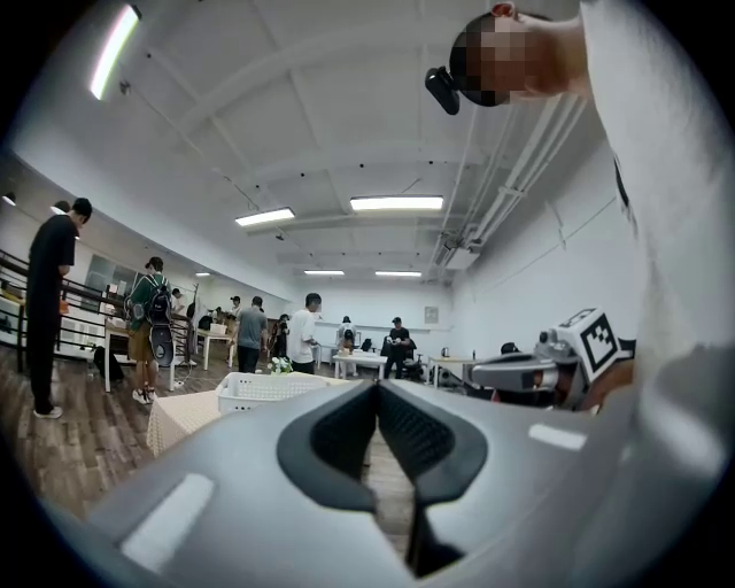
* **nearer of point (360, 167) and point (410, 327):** point (360, 167)
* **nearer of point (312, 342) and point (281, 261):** point (312, 342)
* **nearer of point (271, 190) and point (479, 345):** point (271, 190)
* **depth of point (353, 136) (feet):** 6
